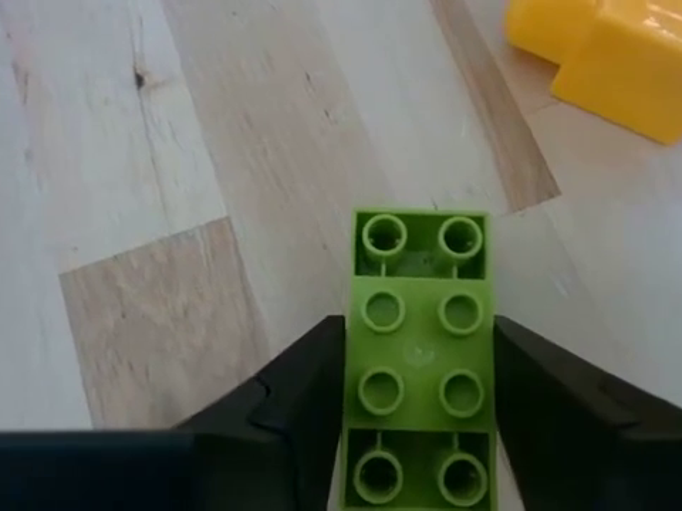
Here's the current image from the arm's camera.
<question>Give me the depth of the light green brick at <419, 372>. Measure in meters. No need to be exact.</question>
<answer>~0.09 meters</answer>
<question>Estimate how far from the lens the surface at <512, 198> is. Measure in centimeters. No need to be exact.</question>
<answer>~12 centimeters</answer>
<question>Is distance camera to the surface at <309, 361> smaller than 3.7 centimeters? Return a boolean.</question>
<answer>False</answer>
